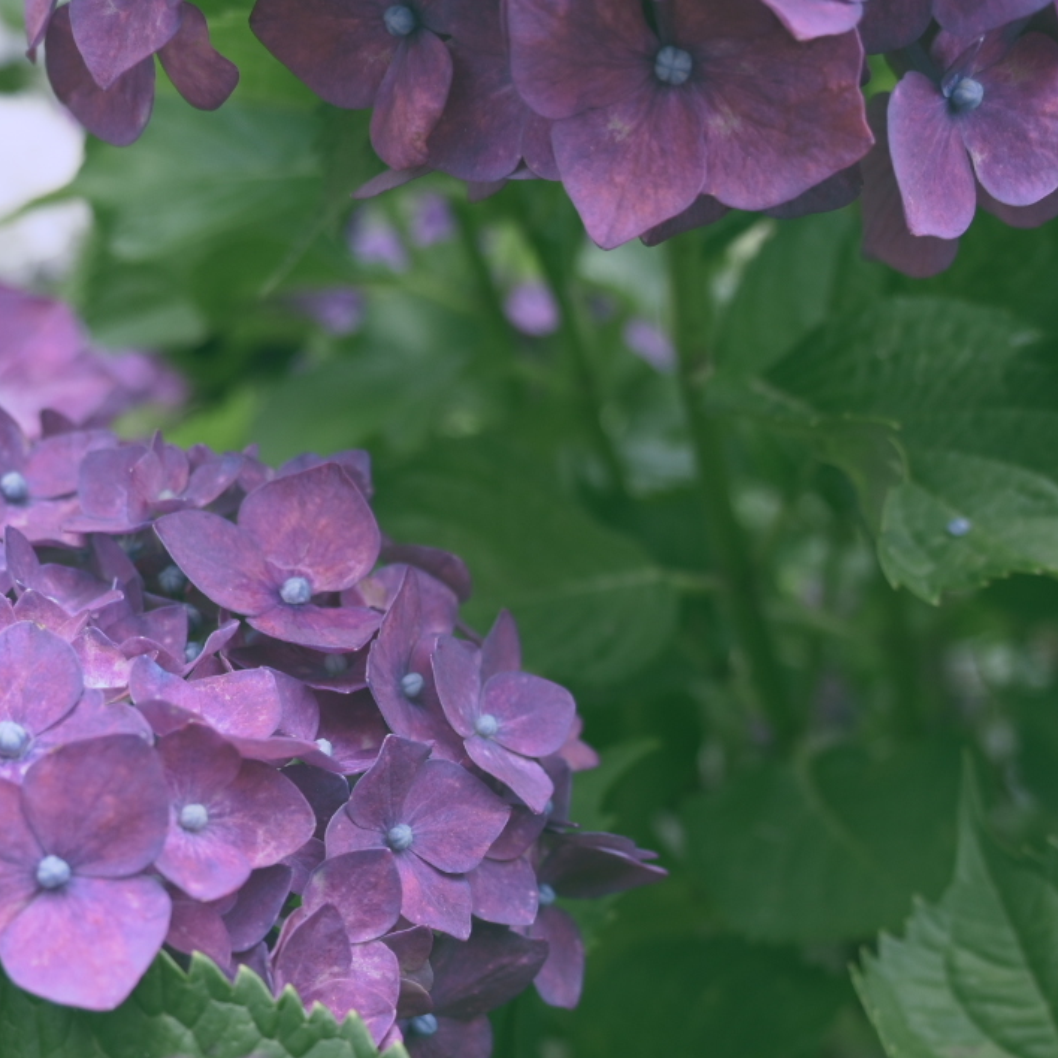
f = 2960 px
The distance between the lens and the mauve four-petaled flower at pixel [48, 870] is three hundred sixty-six millimetres.
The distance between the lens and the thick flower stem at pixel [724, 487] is five hundred thirty-one millimetres.
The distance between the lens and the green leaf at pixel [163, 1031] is three hundred sixty-four millimetres.
